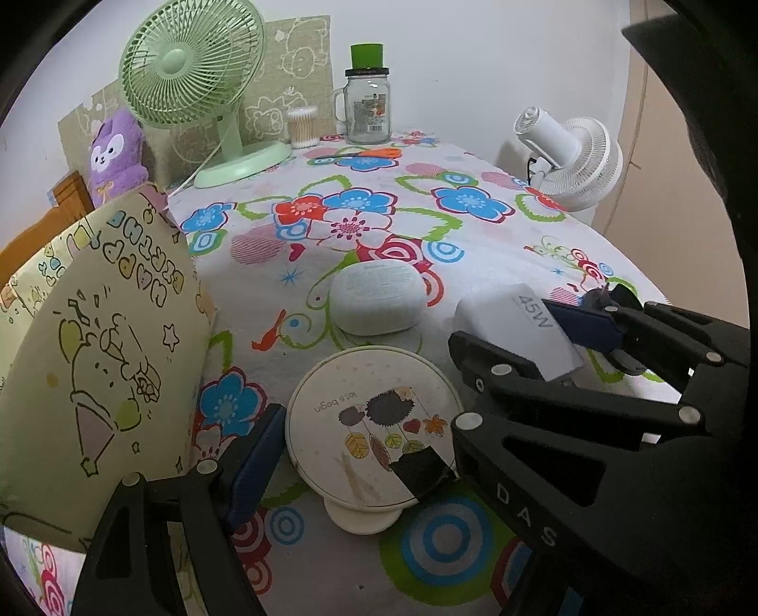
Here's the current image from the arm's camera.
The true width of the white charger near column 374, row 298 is 1.9 in.
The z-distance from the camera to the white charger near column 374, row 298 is 5.7 in.
